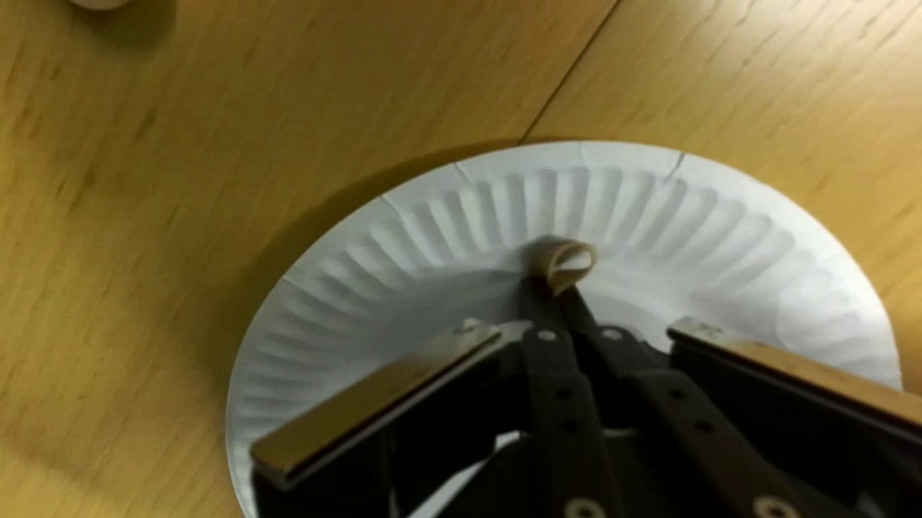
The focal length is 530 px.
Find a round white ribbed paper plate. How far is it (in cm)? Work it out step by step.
Position in the image: (718, 254)
Edge pixels: (236, 362), (837, 241)
Size in the image = √((837 - 236)² + (362 - 241)²) = 613 px
Actual size ≈ 19.3 cm
Distance from the camera = focal length · actual size / size in the image = 530 · 19.3 / 613 = 16.7 cm
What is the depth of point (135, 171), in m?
0.17
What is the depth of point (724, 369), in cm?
11.3
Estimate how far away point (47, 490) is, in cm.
22.3
